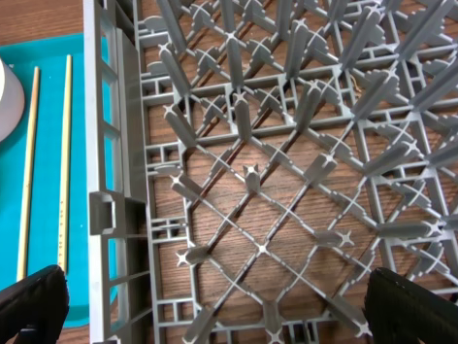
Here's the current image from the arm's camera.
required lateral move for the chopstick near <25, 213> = left
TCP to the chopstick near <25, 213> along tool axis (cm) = 20.2
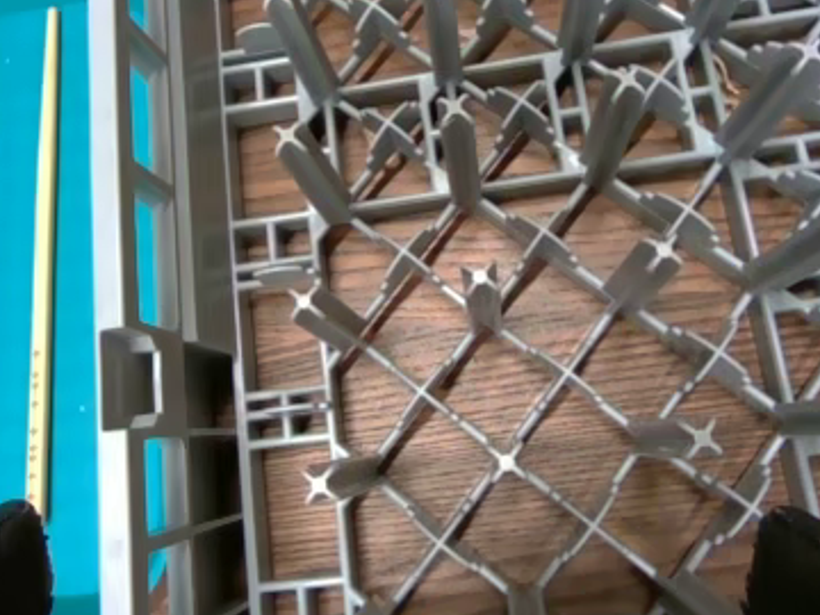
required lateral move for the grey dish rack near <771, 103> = right
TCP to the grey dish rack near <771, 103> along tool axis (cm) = 16.8
